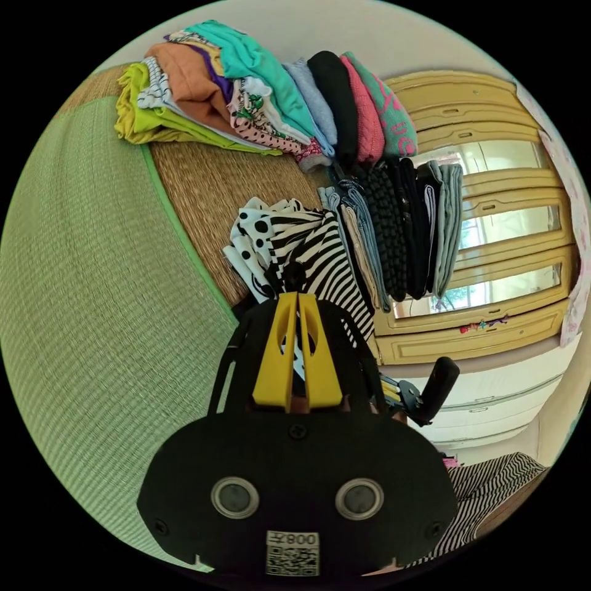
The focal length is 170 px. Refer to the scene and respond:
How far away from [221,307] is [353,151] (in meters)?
0.399

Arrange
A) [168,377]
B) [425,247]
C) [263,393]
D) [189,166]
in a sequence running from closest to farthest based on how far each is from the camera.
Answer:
[263,393]
[168,377]
[189,166]
[425,247]

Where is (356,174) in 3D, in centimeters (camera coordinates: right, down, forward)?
(12.9, -28.7, 31.9)

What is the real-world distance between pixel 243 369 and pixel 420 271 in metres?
0.402

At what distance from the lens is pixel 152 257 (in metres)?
0.109

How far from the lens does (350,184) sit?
1.058 ft

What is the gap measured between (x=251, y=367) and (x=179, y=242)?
131 millimetres

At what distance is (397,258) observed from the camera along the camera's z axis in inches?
13.26

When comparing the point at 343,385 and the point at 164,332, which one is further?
the point at 164,332

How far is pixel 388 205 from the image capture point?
0.301 metres

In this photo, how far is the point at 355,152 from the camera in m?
0.281

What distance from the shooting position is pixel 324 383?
0.068 meters

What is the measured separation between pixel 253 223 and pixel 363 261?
0.922 feet

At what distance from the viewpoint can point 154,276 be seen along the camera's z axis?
0.109 m

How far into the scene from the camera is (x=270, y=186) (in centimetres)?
23.3

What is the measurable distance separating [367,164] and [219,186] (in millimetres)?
335

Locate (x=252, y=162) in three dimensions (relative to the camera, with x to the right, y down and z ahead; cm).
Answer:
(-7.1, -21.3, 21.0)

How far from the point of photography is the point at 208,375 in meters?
0.131

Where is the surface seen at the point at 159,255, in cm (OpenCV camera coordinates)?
(-11.6, -3.8, 11.3)

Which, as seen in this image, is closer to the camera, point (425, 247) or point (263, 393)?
point (263, 393)

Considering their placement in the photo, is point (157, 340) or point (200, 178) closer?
point (157, 340)

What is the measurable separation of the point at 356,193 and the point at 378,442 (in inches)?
15.67

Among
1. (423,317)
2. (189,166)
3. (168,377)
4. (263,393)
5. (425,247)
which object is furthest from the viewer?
(423,317)
